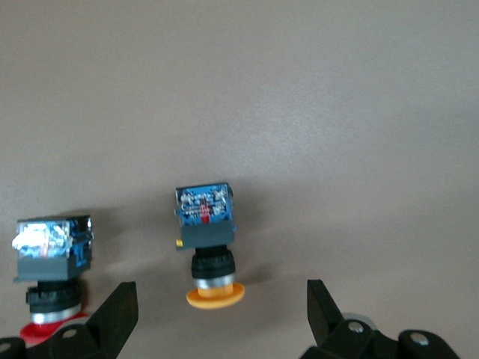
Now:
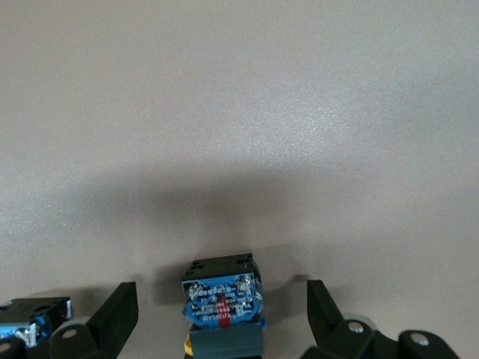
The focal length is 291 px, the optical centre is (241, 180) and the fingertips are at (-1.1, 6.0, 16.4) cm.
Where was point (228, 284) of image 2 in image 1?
[208, 192]
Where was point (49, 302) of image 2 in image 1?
[76, 216]
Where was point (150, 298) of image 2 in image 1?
[150, 216]
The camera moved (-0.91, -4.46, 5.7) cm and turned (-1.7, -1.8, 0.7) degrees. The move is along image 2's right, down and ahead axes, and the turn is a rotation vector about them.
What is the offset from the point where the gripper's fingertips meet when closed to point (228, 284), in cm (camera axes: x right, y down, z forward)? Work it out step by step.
Same point in image 1: (208, 192)
Lens distortion: small
Without the rotation = (208, 192) rotated by (1.7, 1.8, -0.7) degrees = (217, 184)
Shift in y = 184 − 284 = -100 px
Pixels from centre = 184 − 180 = 4 px
Depth = (focal length × move down − pixels from centre × move ahead) ÷ shift = (291 × (-4.46) − 4 × 5.7) ÷ (-100) = (-1297.86 − 22.8) ÷ (-100) = -1320.66 ÷ (-100) = 13.2 cm
Right of the camera = (x − centre x) × depth ÷ focal length = (228 − 241) × 13.2 ÷ 291 = -0.6 cm
Down from the camera = (y − centre y) × depth ÷ focal length = (284 − 180) × 13.2 ÷ 291 = 4.7 cm
Offset = (right, down, depth) − fingertips = (-0.6, 4.7, 13.2) − (-1.1, 6.0, 16.4) = (0.5, -1.3, -3.2) cm
Would the fingertips close on that exact spot? maybe
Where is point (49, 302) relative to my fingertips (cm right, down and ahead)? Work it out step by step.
Same point in image 1: (76, 216)
Lens distortion: small
Without the rotation = (76, 216) rotated by (1.7, 1.8, -0.7) degrees = (89, 209)
Shift in y = 209 − 302 = -93 px
Pixels from centre = 209 − 180 = 29 px
Depth = (focal length × move down − pixels from centre × move ahead) ÷ shift = (291 × (-4.46) − 29 × 5.7) ÷ (-93) = (-1297.86 − 165.3) ÷ (-93) = -1463.16 ÷ (-93) = 15.7 cm
Right of the camera ≈ -10.5 cm
Down from the camera ≈ 6.7 cm
Offset = (right, down, depth) − fingertips = (-10.5, 6.7, 15.7) − (-1.1, 6.0, 16.4) = (-9.4, 0.7, -0.7) cm
Would the fingertips close on that exact spot? no
